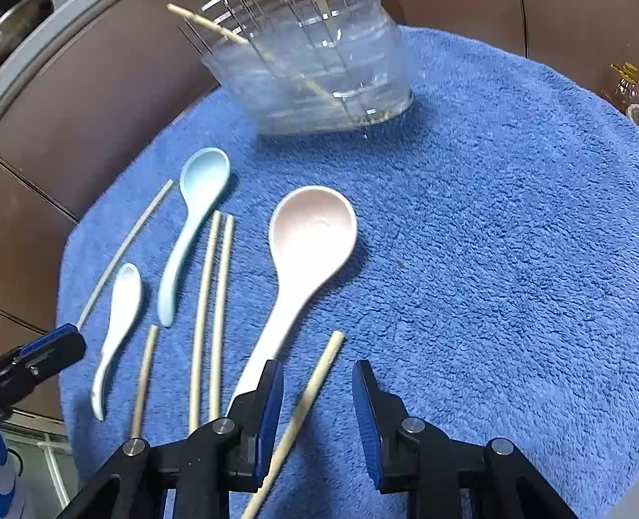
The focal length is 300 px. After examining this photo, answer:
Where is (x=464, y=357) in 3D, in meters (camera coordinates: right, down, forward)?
(0.065, 0.043, 0.118)

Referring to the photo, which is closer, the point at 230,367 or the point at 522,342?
the point at 522,342

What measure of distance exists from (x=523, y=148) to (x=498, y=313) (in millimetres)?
120

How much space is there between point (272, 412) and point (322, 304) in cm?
7.7

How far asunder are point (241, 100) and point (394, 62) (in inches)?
4.84

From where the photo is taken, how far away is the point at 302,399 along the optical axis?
0.435 feet

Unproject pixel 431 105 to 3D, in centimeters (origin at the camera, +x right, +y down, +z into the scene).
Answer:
(8.8, -12.5, 20.6)

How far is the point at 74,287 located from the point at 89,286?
0.056 meters

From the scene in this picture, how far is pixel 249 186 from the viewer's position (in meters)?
0.230

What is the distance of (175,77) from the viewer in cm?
46.3

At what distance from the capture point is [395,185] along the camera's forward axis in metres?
0.179

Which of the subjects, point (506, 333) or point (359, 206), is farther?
point (359, 206)

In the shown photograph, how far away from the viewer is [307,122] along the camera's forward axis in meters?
0.213

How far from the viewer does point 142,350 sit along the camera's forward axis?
0.624 feet

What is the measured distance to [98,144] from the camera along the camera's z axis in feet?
1.349

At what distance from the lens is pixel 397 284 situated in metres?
0.147

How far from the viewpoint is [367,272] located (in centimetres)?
15.7

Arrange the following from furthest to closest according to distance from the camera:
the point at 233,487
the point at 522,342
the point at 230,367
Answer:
the point at 230,367
the point at 522,342
the point at 233,487

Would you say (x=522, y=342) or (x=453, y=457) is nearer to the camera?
(x=453, y=457)

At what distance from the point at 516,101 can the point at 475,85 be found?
0.133 feet

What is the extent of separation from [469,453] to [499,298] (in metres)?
0.086

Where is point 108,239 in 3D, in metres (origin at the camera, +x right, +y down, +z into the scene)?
(-0.255, -0.032, 0.299)

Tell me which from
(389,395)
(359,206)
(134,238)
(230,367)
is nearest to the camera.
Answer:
(389,395)
